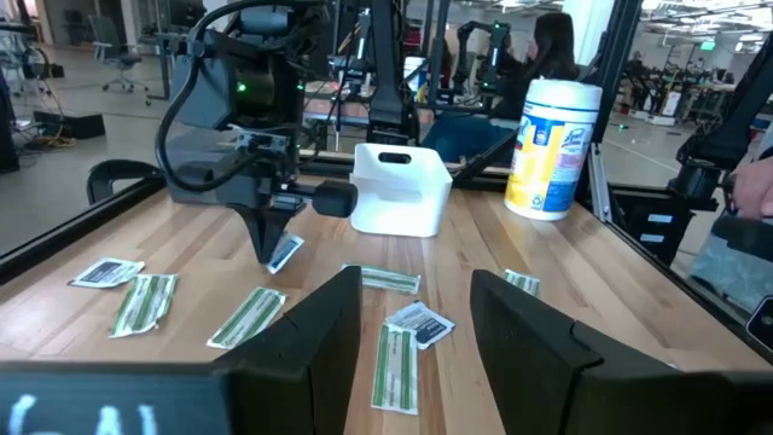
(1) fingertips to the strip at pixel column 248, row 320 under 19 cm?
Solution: No
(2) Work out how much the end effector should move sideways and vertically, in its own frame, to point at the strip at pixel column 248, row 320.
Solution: 14.0 cm to the left, 15.2 cm down
